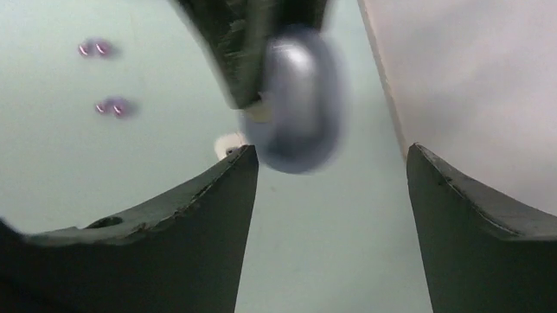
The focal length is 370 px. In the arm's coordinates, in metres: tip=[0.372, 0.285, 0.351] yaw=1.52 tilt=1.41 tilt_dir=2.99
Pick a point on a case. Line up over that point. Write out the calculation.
Case: pixel (297, 100)
Going straight down, the gripper lands at: (332, 153)
Offset right in the image ≈ -0.022 m
Offset up in the image ≈ 0.013 m
Image right, in the arm's axes = (cos(yaw), sin(yaw)) = (cos(1.52), sin(1.52)) = (0.051, 0.999)
Image up, in the arm's axes = (-sin(yaw), cos(yaw)) = (-0.999, 0.051)
Move = offset right × image right + offset up × image up = -0.022 × (0.051, 0.999) + 0.013 × (-0.999, 0.051) = (-0.014, -0.021) m
Goal = tip + move = (0.372, 0.285) + (-0.014, -0.021) = (0.358, 0.264) m
Distance to move = √((-0.014)² + (-0.021)²) = 0.025 m
Already lined up (within 0.02 m)? 0.025 ≥ 0.02, so no
